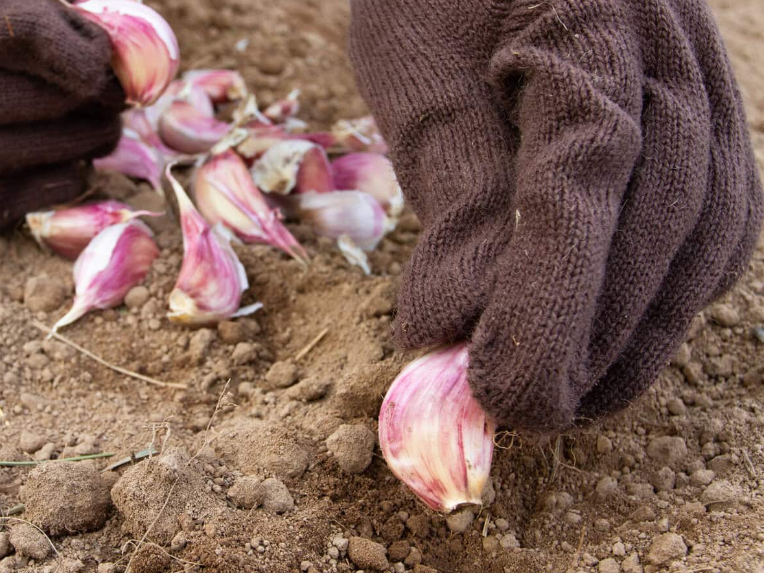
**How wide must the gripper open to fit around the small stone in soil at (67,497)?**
2.2 cm

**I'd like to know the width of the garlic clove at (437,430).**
Around 2.6 cm across.

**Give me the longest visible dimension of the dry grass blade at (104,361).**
Looks like 4.7 cm.

